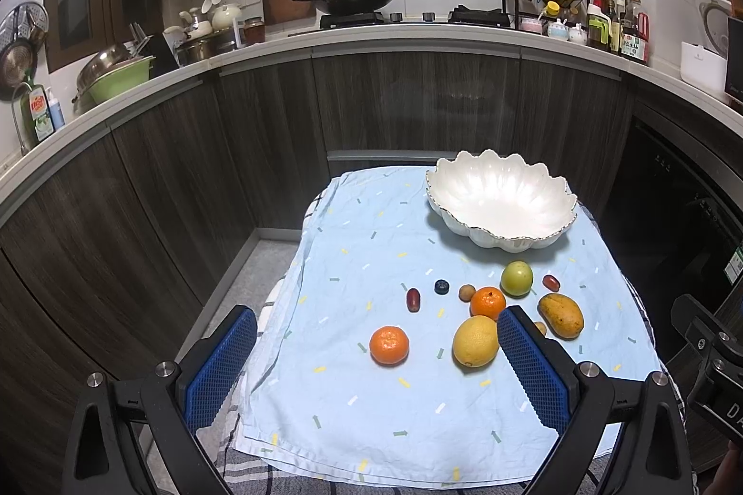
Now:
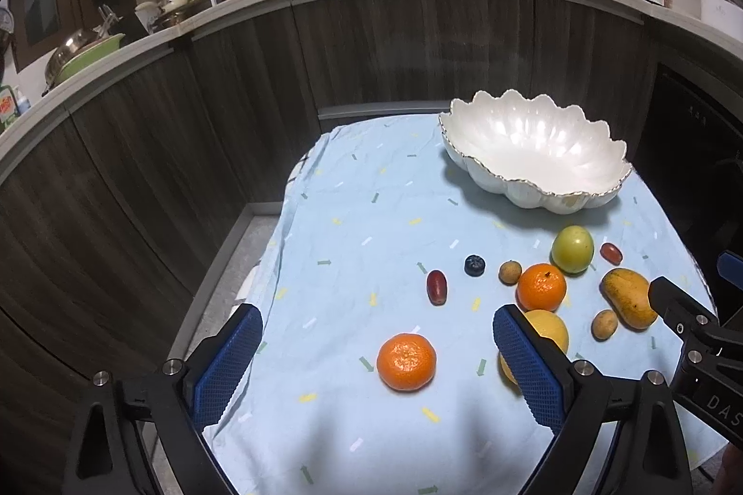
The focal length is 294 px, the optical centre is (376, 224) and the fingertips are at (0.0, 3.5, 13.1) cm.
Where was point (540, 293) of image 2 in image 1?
[485, 306]
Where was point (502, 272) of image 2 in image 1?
[460, 292]
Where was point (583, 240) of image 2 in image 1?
[524, 272]
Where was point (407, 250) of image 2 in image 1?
[395, 274]
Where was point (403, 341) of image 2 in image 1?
[387, 329]
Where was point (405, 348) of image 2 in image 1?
[388, 333]
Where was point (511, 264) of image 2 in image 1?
[467, 287]
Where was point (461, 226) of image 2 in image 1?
[436, 259]
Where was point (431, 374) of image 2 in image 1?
[405, 353]
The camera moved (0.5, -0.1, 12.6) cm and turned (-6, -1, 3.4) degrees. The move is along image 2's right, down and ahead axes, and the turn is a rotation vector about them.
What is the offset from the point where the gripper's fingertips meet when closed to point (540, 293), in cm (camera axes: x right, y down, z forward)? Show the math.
Match in image 1: (485, 306)
Lens distortion: too large to triangulate
Estimated depth ≈ 22.0 cm
Right of the camera ≈ 14.2 cm
Down from the camera ≈ 6.0 cm
Offset = (right, down, depth) − fingertips = (14.2, 6.0, 22.0) − (0.0, 3.5, 13.1) = (14.2, 2.5, 8.9) cm
Between the fingers? no
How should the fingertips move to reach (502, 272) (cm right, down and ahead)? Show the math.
Match in image 1: (460, 292)
Lens distortion: too large to triangulate
Estimated depth ≈ 26.4 cm
Right of the camera ≈ 12.2 cm
Down from the camera ≈ 4.6 cm
Offset = (right, down, depth) − fingertips = (12.2, 4.6, 26.4) − (0.0, 3.5, 13.1) = (12.2, 1.1, 13.3) cm
Between the fingers? no
